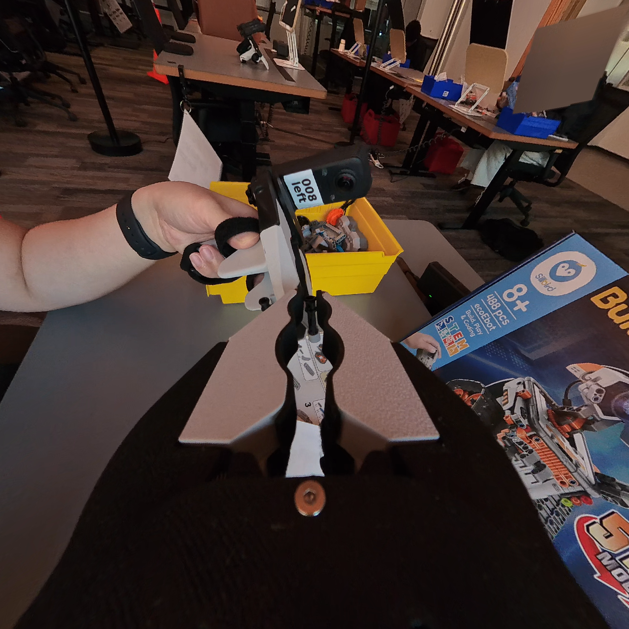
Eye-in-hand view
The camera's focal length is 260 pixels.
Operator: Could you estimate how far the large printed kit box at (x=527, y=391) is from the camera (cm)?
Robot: ~23.7 centimeters
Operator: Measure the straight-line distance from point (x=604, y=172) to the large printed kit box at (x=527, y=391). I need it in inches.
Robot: ~256.8 inches
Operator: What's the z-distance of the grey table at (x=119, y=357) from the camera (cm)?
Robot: ~33.3 centimeters
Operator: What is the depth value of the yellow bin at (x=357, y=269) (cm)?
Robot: ~41.7 centimeters
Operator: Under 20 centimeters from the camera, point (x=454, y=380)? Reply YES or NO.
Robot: NO
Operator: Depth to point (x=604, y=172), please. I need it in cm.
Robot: ~428.8 centimeters
